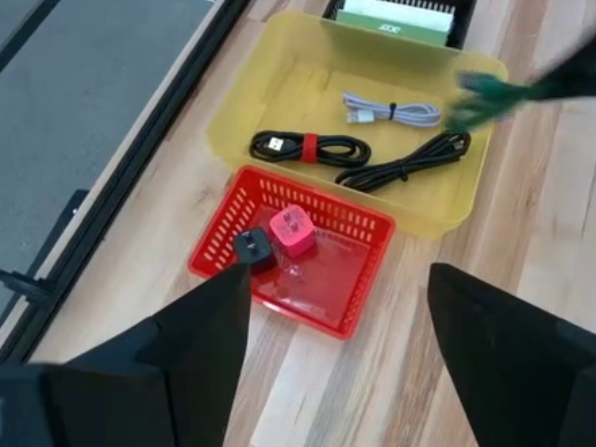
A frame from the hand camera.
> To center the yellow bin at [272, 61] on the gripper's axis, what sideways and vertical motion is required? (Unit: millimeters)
The alignment correction needed for the yellow bin at [272, 61] in the end effector's frame is 47 millimeters to the left and 43 millimeters up.
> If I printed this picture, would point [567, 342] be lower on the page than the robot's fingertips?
Yep.
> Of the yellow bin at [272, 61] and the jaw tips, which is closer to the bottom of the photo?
The jaw tips are closer to the bottom edge than the yellow bin at [272, 61].
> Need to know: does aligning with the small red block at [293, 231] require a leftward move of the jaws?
yep
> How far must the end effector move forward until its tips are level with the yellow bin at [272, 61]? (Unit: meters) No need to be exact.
About 0.43 meters, forward only.
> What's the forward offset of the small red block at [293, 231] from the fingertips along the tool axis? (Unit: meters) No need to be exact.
About 0.27 meters, forward only.
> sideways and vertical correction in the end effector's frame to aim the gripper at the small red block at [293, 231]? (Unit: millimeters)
Go 20 millimeters to the left and 102 millimeters down.
